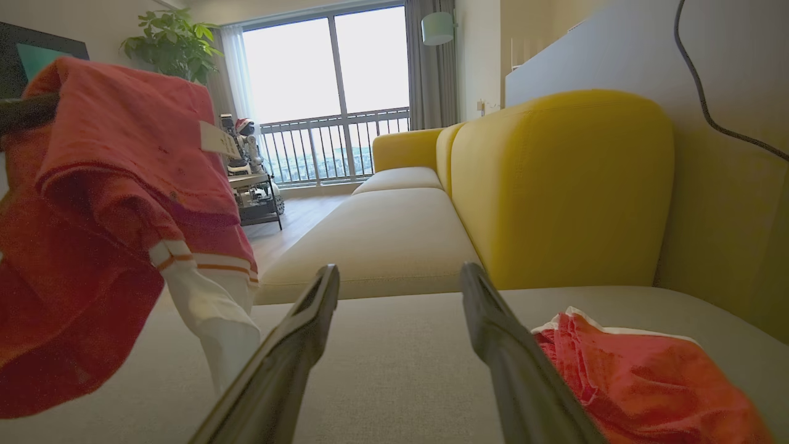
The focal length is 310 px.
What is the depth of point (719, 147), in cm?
44.9
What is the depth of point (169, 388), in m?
0.339
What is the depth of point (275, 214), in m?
2.887
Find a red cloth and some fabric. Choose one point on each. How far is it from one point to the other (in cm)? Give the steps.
Red cloth: at (656, 393), depth ≈ 23.3 cm
Fabric: at (392, 238), depth ≈ 85.5 cm
Gap across the image ≈ 25.4 cm
Depth gap = 85.5 - 23.3 = 62.2 cm
Total distance = sqrt(gap across the image^2 + depth gap^2) = sqrt(25.4^2 + 62.2^2) = 67.2 cm
